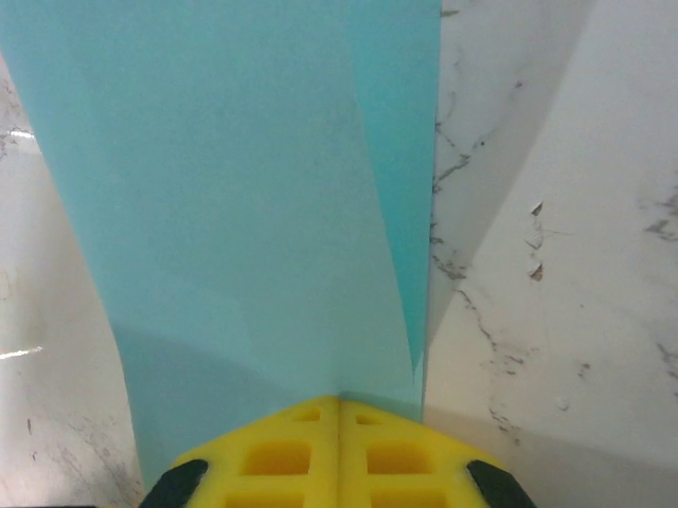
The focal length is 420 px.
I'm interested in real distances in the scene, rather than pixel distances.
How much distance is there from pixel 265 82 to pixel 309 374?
5.6cm

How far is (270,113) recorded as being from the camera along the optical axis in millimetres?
77

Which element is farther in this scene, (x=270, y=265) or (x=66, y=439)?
(x=66, y=439)

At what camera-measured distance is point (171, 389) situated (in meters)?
0.108

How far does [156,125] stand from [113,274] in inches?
1.83

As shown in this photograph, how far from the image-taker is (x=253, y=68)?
7.8 centimetres

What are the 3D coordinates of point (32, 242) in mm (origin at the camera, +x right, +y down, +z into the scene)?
(-110, -5, 149)

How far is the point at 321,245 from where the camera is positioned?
2.96 inches

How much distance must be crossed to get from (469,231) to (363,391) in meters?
0.035

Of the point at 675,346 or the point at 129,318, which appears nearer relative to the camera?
the point at 675,346

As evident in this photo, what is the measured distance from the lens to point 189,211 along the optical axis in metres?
0.095

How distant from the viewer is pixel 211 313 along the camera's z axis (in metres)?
0.095

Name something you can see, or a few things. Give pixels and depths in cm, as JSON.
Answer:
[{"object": "paper", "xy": [244, 191], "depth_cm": 8.4}]

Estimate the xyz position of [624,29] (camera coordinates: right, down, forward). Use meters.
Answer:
(0.033, -0.027, 0.048)

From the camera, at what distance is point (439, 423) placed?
0.068m

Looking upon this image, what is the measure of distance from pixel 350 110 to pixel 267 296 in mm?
40

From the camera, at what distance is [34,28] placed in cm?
12.2
